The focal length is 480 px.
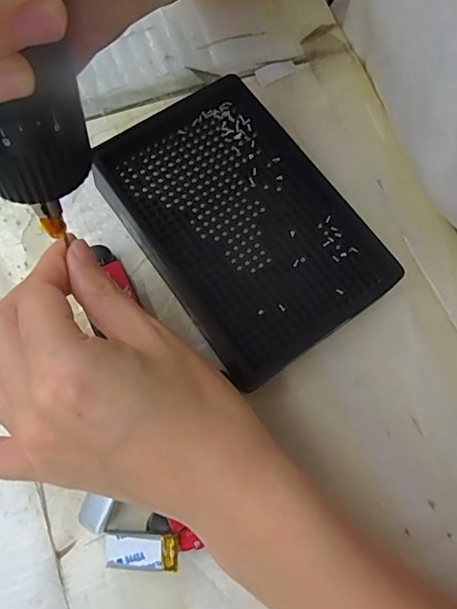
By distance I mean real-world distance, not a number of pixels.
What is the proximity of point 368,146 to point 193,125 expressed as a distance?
101mm

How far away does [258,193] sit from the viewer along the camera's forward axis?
0.809ft

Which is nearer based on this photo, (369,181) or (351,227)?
(351,227)

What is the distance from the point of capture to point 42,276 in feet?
0.554

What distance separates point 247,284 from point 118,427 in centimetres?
10.7

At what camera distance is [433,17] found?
0.696 feet

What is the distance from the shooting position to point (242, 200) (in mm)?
245

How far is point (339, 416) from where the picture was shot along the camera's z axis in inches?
9.23

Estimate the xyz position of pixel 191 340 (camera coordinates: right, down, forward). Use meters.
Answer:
(-0.018, 0.017, 0.238)

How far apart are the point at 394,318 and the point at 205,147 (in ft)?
0.432

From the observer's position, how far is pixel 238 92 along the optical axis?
0.833 feet

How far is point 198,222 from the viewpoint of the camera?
239 mm

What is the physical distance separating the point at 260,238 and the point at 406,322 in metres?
0.086

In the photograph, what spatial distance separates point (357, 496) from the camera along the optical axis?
0.724 feet

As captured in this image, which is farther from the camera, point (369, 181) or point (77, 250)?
point (369, 181)

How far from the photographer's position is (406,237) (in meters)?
0.264

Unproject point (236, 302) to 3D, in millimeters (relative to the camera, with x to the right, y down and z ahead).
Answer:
(4, -2, 229)

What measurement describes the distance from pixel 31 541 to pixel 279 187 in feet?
0.659

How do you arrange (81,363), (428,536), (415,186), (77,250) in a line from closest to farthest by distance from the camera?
(81,363), (77,250), (428,536), (415,186)

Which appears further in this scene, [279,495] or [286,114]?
[286,114]

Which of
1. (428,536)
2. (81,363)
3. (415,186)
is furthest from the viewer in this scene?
(415,186)

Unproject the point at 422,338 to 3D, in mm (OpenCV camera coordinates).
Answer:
(98, 16, 249)

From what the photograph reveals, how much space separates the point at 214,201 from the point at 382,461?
14.9 centimetres
